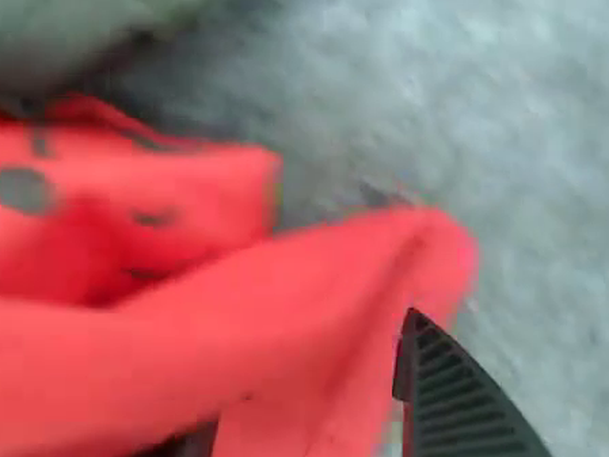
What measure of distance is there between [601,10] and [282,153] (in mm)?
76

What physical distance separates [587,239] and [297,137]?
0.07 metres

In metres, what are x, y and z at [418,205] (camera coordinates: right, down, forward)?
(0.026, -0.005, 0.142)

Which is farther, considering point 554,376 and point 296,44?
point 554,376

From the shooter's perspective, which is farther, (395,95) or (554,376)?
(554,376)

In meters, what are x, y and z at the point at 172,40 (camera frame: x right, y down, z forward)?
(-0.028, -0.040, 0.130)

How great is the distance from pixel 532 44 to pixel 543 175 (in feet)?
0.10

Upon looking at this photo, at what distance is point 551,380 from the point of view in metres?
0.16

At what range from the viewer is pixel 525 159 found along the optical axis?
141 mm

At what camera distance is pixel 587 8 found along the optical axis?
13.3cm

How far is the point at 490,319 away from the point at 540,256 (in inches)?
0.76

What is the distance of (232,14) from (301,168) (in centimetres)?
3.6

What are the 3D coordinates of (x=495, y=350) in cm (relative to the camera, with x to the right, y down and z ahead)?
(4.8, 3.0, 15.3)

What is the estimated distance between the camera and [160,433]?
0.293 feet

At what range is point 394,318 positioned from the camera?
0.452 feet

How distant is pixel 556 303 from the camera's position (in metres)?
0.15

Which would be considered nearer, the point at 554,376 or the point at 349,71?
the point at 349,71

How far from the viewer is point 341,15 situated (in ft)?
0.43

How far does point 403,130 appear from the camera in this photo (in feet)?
0.45

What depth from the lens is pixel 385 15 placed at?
5.14 inches
